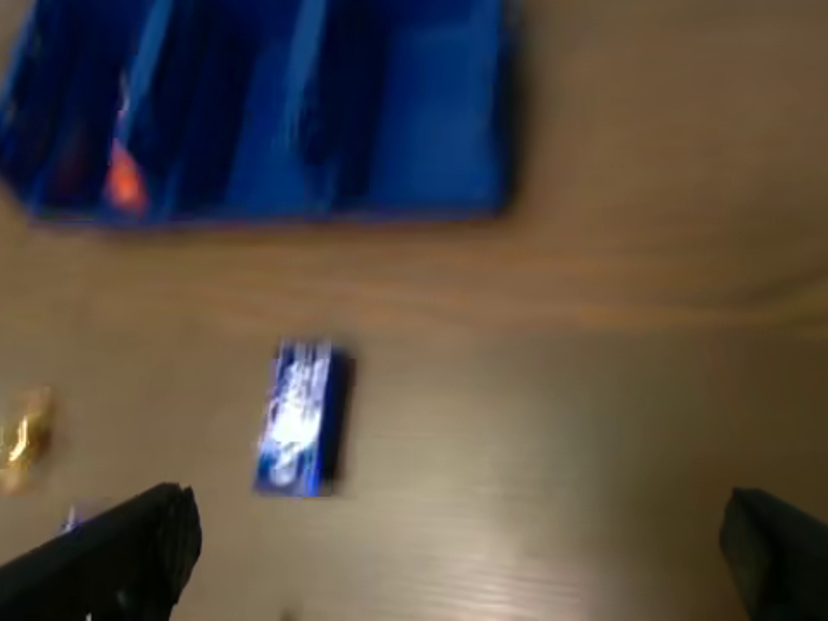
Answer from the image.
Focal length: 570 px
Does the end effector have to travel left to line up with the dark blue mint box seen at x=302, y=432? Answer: yes
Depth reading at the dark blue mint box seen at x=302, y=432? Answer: 283 millimetres
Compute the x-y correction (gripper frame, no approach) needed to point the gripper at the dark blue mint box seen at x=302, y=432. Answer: left: 85 millimetres, down: 112 millimetres
